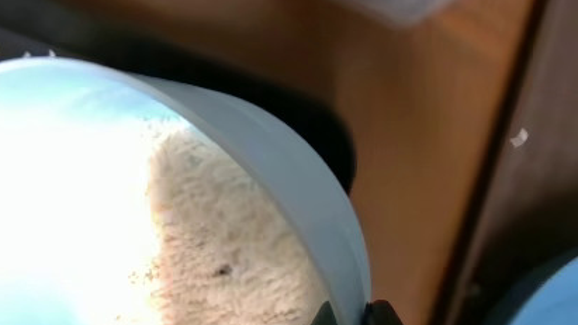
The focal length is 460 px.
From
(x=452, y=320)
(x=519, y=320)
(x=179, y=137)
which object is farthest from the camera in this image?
(x=452, y=320)

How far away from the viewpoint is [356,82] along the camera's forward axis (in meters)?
0.223

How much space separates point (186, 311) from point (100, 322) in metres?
0.027

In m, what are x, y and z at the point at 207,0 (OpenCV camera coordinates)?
(-0.036, -0.073, 0.213)

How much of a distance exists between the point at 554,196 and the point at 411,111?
3.80 inches

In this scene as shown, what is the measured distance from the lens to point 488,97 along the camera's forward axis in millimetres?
234

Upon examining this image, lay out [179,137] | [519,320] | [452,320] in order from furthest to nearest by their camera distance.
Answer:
[452,320] → [519,320] → [179,137]

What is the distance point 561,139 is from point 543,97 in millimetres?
26

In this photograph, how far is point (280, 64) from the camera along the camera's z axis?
217 millimetres

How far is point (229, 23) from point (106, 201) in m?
0.110

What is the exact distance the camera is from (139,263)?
0.459 ft

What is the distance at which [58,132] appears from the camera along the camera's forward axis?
12.9 centimetres

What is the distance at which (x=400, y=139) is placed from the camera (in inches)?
8.86

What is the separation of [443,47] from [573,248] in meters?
0.134

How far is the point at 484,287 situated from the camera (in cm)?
22.7

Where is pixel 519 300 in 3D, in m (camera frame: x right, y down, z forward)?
(0.107, 0.064, 0.199)

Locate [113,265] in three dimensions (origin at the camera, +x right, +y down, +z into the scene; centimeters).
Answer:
(-5.0, 3.0, 14.1)

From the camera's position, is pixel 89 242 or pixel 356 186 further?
pixel 356 186

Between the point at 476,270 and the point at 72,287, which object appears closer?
the point at 72,287

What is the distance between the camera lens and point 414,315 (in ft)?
0.733

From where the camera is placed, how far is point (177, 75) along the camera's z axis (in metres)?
0.191

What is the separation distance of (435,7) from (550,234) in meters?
0.139
